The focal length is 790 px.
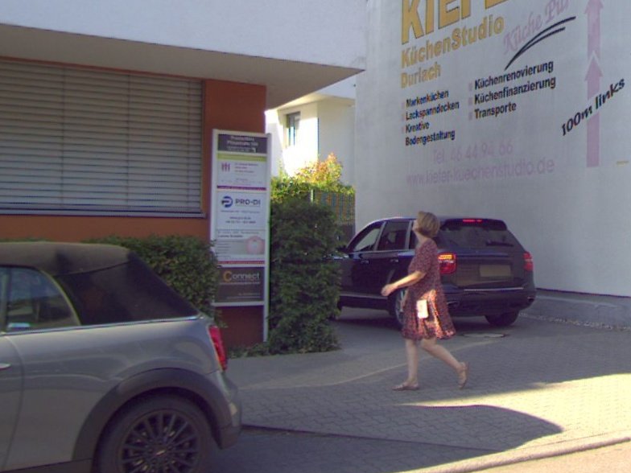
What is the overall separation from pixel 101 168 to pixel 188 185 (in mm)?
957

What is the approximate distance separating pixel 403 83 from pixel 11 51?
35.6ft

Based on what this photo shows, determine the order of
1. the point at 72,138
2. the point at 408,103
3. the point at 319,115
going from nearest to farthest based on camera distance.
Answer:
the point at 72,138 < the point at 408,103 < the point at 319,115

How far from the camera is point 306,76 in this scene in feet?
33.8

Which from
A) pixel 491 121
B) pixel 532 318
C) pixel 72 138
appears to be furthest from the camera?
pixel 491 121

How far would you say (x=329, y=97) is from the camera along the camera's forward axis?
3113cm

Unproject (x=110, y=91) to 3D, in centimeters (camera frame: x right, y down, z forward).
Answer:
(-225, -158, 942)

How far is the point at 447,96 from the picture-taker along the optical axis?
16.6 m

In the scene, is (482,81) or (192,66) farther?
(482,81)

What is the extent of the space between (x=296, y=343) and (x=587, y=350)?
10.8 feet

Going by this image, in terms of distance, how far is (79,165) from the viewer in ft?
30.6

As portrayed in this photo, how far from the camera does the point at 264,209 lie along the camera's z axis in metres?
9.69

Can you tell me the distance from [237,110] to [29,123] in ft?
7.25

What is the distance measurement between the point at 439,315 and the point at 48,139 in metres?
4.68

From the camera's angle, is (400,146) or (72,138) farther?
(400,146)

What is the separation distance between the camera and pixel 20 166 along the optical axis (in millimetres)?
9122

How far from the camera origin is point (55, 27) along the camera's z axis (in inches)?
330

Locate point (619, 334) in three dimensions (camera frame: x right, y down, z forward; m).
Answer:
(3.82, 1.20, 9.54)

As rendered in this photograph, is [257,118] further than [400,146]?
No

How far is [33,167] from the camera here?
361 inches

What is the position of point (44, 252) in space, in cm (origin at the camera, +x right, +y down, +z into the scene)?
(-147, 8, 476)

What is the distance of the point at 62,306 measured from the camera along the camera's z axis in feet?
15.3

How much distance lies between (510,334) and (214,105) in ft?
14.6
